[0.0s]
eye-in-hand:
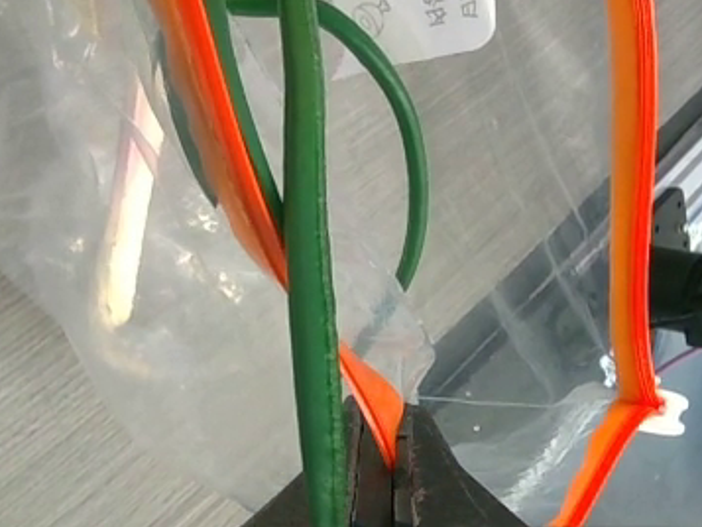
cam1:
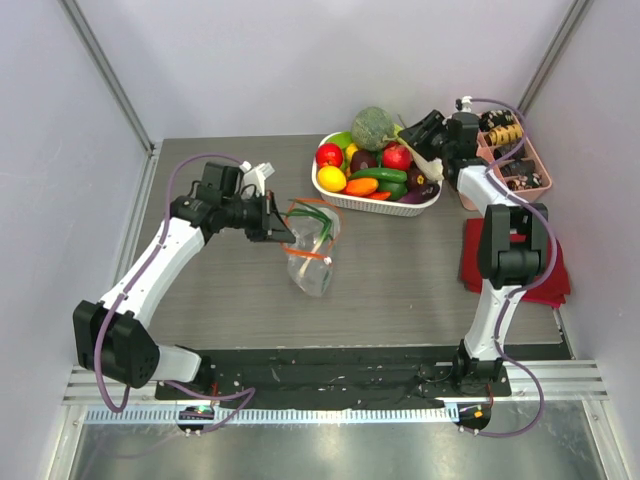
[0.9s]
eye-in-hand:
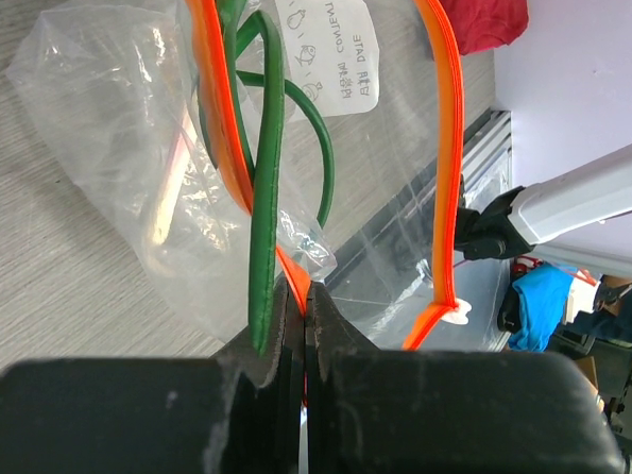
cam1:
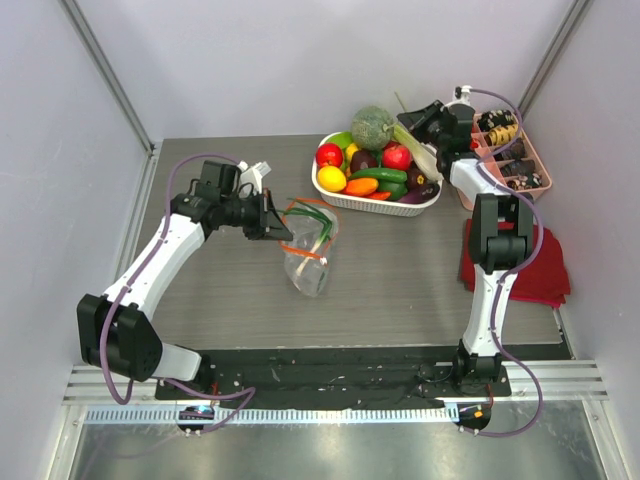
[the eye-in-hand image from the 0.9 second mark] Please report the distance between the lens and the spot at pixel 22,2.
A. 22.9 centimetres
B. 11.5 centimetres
A.

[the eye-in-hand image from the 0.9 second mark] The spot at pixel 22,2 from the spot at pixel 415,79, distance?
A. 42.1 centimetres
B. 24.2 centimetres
A.

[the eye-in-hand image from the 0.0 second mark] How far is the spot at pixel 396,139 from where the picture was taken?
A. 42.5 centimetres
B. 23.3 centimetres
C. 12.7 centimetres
A.

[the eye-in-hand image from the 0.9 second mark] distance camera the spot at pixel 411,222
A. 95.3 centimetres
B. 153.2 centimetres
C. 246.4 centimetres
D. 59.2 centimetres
D.

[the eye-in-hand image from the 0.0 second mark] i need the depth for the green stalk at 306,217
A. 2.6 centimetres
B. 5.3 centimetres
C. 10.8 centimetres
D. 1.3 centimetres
C.

